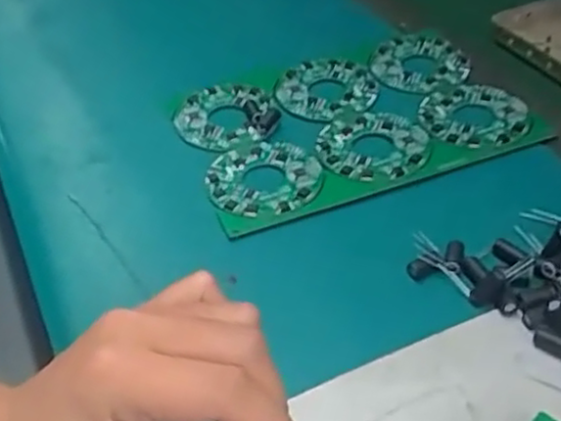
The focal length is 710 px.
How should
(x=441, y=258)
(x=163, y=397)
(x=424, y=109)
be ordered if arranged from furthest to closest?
(x=424, y=109) → (x=441, y=258) → (x=163, y=397)

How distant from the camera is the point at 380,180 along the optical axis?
41.2cm

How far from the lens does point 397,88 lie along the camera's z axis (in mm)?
486

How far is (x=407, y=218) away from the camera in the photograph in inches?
15.25

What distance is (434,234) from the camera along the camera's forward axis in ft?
1.234

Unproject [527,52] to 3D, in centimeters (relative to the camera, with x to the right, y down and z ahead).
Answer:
(17.9, -11.5, 51.4)

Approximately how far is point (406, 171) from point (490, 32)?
0.176 metres

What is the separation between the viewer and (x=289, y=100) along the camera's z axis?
1.565ft

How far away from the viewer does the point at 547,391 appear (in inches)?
12.07

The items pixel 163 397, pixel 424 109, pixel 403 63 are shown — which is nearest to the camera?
pixel 163 397

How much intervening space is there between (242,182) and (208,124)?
63 millimetres

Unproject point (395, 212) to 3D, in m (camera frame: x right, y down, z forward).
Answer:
(0.063, 0.001, 0.392)

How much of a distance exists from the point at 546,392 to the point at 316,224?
0.475 ft

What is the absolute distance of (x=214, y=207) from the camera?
15.94 inches

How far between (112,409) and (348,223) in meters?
0.183

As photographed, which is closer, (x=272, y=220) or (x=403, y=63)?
(x=272, y=220)

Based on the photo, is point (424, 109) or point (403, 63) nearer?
point (424, 109)

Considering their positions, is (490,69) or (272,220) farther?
(490,69)

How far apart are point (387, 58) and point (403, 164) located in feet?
0.411

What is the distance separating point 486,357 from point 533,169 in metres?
0.137

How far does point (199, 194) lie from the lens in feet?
1.373

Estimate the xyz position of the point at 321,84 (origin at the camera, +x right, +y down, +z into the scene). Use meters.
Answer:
(0.029, -0.088, 0.496)

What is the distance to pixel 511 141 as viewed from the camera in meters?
0.431
